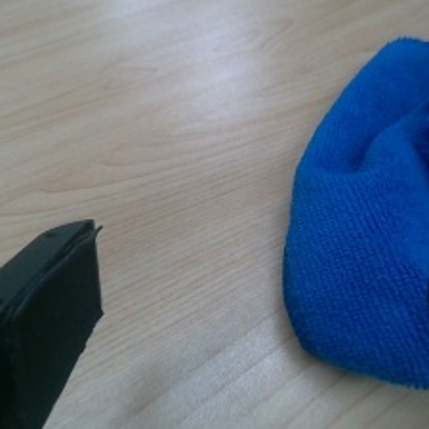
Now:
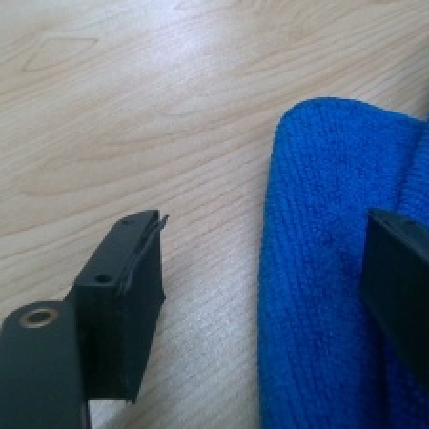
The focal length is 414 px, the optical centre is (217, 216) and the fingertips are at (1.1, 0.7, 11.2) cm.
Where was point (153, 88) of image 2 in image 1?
[193, 102]
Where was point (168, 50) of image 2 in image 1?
[207, 78]
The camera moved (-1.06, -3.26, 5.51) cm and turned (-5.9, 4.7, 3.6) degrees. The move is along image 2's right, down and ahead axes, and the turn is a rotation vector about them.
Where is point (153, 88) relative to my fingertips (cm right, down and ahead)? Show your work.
Same point in image 1: (193, 102)
Lens distortion: small
With the camera's turn undone = (193, 102) rotated by (5.9, -4.7, -3.6) degrees = (148, 56)
Disparity in y = 56 - 88 = -32 px
Pixels from centre = 56 - 216 = -160 px
Depth = (focal length * move down - pixels from centre * move ahead) / disparity = (414 * (-3.26) - (-160) * 5.51) / (-32) = (-1349.64 - (-881.6)) / (-32) = -468.04 / (-32) = 14.6 cm
Right of the camera = (x - centre x) * depth / focal length = (153 - 217) * 14.6 / 414 = -2.3 cm
Down from the camera = (y - centre y) * depth / focal length = (88 - 216) * 14.6 / 414 = -4.5 cm
From the fingertips = (right, down, depth) - fingertips = (-2.3, -4.5, 14.6) - (1.1, 0.7, 11.2) = (-3.4, -5.2, 3.4) cm
Between the fingers? no
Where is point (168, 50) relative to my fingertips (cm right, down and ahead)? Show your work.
Same point in image 1: (207, 78)
Lens distortion: small
With the camera's turn undone = (207, 78) rotated by (5.9, -4.7, -3.6) degrees = (161, 30)
Disparity in y = 30 - 50 = -20 px
Pixels from centre = 30 - 216 = -186 px
Depth = (focal length * move down - pixels from centre * move ahead) / disparity = (414 * (-3.26) - (-186) * 5.51) / (-20) = (-1349.64 - (-1024.86)) / (-20) = -324.78 / (-20) = 16.2 cm
Right of the camera = (x - centre x) * depth / focal length = (168 - 217) * 16.2 / 414 = -1.9 cm
Down from the camera = (y - centre y) * depth / focal length = (50 - 216) * 16.2 / 414 = -6.5 cm
From the fingertips = (right, down, depth) - fingertips = (-1.9, -6.5, 16.2) - (1.1, 0.7, 11.2) = (-3.0, -7.2, 5.0) cm
Between the fingers? no
